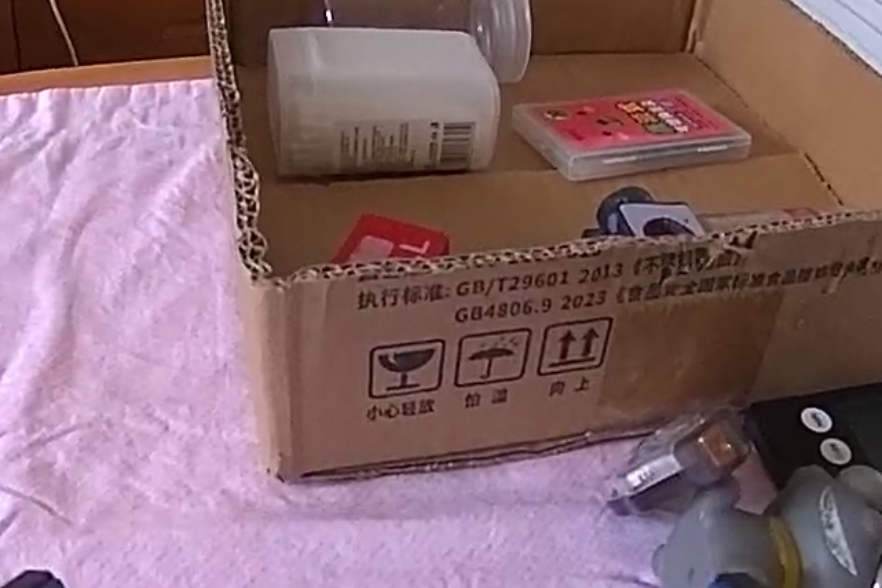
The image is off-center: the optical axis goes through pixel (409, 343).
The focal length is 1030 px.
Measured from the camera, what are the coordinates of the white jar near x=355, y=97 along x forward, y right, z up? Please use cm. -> 36.7, -1.1, 8.8
